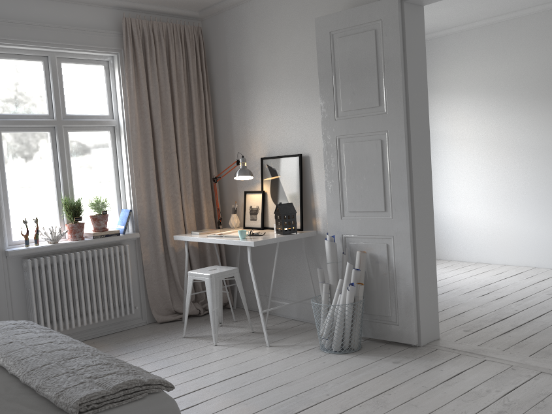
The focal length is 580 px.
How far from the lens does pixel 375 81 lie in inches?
156

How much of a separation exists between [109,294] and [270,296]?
1337 mm

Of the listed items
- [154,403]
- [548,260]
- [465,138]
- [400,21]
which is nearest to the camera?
[154,403]

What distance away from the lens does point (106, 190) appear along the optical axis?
500cm

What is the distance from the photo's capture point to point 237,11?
201 inches

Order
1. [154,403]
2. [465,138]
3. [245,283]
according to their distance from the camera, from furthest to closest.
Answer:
[465,138] → [245,283] → [154,403]

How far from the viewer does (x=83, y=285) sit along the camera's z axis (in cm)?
465

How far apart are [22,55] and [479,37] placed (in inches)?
191

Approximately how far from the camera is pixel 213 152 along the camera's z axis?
5.44 m

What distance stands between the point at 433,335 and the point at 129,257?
252 cm

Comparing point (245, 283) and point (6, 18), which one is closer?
point (6, 18)

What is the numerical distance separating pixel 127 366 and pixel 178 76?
11.6 ft

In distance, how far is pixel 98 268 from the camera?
4.74 meters

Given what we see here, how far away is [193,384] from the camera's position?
11.6ft

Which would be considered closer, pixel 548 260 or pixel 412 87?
pixel 412 87

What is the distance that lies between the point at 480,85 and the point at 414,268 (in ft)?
11.8

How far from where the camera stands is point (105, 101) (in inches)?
197

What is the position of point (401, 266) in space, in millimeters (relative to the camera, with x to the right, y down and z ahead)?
(856, 408, 3954)

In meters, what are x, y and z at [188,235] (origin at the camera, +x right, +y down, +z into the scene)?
(-0.74, 0.24, 4.90)

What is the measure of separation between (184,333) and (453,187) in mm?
4024

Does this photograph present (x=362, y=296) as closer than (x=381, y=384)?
No

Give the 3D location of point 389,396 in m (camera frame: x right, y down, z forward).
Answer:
(0.62, 1.04, 3.17)

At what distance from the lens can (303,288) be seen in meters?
4.81
